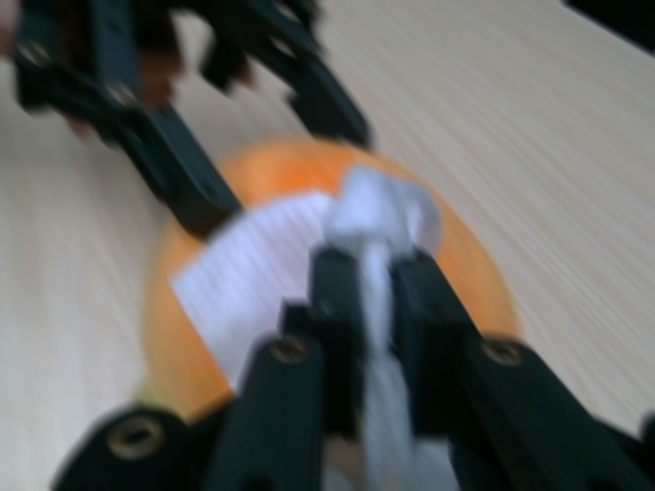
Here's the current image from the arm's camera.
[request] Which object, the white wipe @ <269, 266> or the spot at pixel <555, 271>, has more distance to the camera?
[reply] The spot at pixel <555, 271>.
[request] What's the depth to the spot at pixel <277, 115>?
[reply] 0.316 m.
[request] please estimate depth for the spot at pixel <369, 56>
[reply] 0.382 m.
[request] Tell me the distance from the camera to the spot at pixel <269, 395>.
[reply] 0.059 m.
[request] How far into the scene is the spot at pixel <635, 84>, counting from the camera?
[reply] 0.400 m.
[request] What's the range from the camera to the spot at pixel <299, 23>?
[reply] 0.185 m.
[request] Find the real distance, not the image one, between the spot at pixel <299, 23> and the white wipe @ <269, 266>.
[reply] 0.132 m.
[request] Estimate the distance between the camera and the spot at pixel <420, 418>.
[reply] 0.075 m.
